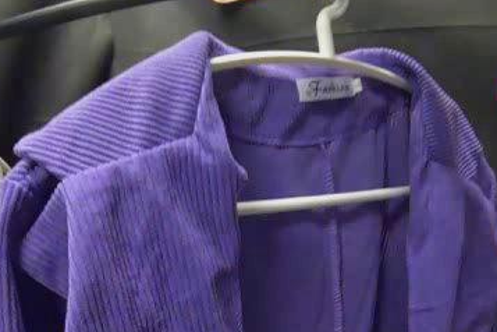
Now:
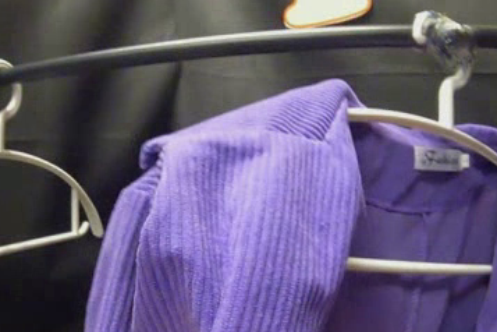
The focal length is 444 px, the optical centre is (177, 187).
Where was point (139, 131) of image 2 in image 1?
hidden
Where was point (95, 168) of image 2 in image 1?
hidden
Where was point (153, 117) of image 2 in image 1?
hidden
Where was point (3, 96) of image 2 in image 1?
out of view
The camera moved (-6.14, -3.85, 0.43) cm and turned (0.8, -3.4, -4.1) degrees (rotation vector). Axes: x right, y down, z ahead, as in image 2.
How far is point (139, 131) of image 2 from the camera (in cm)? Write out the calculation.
In image 1: hidden, so can't triangulate
Depth: about 78.1 cm
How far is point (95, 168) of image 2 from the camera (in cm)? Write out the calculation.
In image 1: hidden, so can't triangulate
Depth: about 69.4 cm
